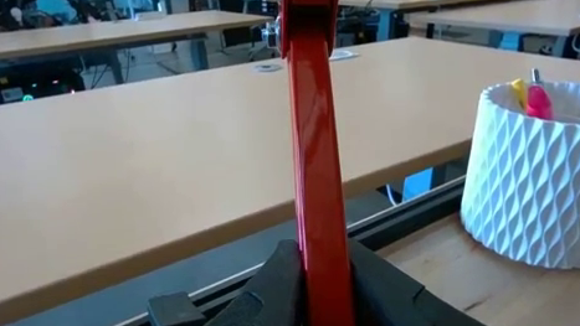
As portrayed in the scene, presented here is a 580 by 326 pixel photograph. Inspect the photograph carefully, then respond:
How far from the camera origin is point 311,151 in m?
0.09

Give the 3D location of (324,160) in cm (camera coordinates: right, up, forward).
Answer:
(0.8, 0.0, 9.2)

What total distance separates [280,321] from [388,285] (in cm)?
2.4

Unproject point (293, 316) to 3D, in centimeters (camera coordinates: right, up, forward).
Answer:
(0.1, -2.5, 6.4)

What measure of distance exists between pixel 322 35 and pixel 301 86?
15 millimetres

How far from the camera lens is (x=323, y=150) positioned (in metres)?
0.09

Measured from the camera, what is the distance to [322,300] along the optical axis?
7.8 cm

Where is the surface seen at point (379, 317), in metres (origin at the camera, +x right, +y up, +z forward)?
(0.015, -0.026, 0.066)

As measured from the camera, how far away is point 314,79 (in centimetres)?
9.9

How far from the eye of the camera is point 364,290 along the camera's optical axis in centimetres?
7.5

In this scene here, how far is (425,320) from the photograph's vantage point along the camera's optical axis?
0.06 metres

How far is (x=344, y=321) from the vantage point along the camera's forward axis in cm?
7.6

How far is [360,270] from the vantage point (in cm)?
8.2

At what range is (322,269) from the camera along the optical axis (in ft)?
0.27
